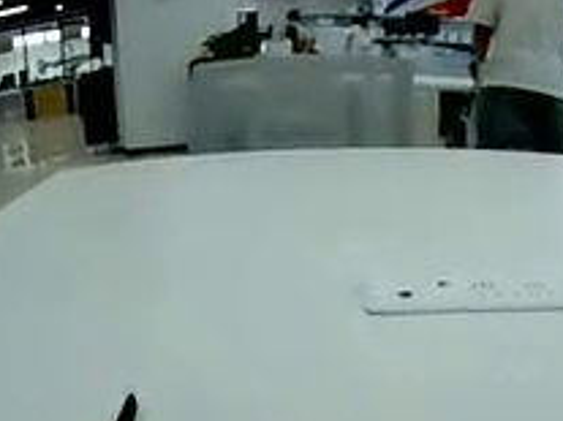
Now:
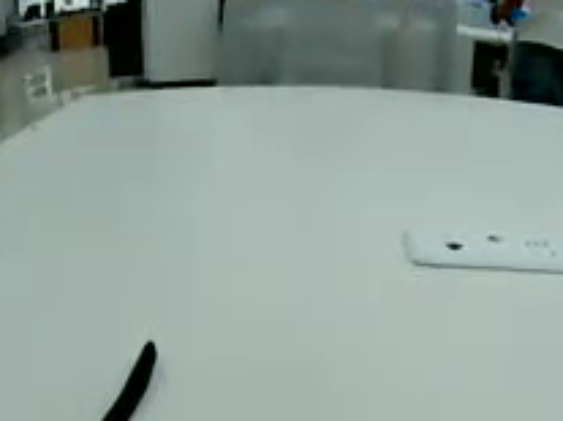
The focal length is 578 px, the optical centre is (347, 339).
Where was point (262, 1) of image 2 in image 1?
[229, 68]
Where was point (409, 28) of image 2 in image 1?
[372, 83]
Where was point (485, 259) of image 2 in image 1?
[436, 303]
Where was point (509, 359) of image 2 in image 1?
[459, 390]
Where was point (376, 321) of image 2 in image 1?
[336, 365]
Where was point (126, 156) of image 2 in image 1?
[105, 225]
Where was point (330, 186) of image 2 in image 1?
[295, 244]
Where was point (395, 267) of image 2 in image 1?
[352, 318]
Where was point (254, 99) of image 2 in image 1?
[223, 164]
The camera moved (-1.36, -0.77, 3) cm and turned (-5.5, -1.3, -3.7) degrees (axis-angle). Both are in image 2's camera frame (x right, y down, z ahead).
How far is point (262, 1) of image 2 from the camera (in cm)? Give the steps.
In image 1: (229, 68)
Lens distortion: too large to triangulate
Depth by eye ≈ 100.1 cm
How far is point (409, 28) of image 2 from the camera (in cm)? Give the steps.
In image 1: (372, 83)
Lens distortion: too large to triangulate
Depth by eye ≈ 99.1 cm
